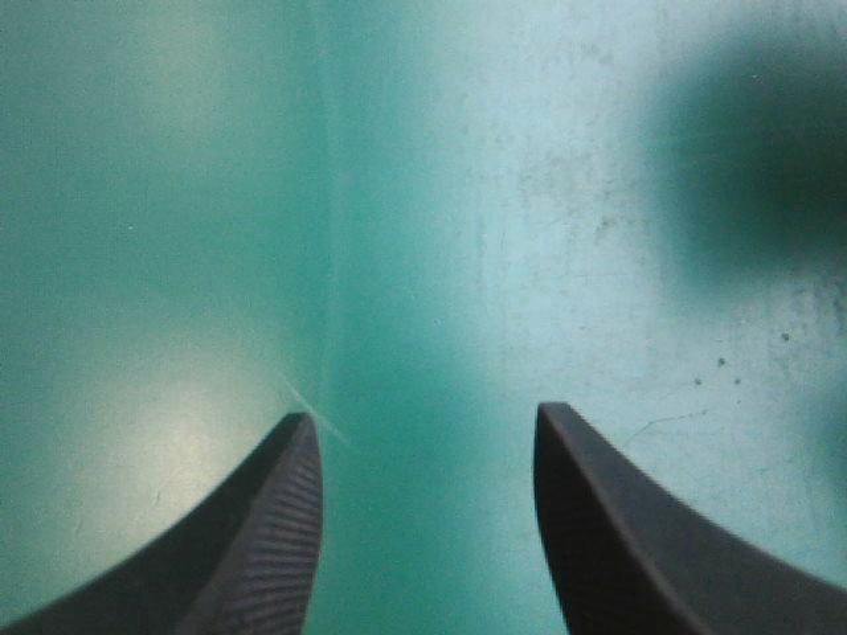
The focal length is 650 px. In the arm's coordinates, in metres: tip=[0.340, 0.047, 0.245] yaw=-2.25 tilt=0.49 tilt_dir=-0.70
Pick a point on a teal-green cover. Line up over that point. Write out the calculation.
Teal-green cover: pixel (437, 197)
Spot straight below the gripper: (421, 406)
Gap right in the picture ≈ 0.011 m
Gap up in the picture ≈ 0.096 m
Picture right, in the arm's axes = (cos(yaw), sin(yaw)) = (cos(-2.25), sin(-2.25)) = (-0.628, -0.778)
Picture up, in the arm's axes = (-sin(yaw), cos(yaw)) = (0.778, -0.628)
Move = gap right * picture right + gap up * picture up = 0.011 * (-0.628, -0.778) + 0.096 * (0.778, -0.628) = (0.068, -0.069) m
Target = tip + move = (0.340, 0.047) + (0.068, -0.069) = (0.408, -0.022) m
Distance to move = sqrt(0.068^2 + (-0.069)^2) = 0.097 m
Lined up to begin with (within 0.02 m)? 0.097 >= 0.02, so no
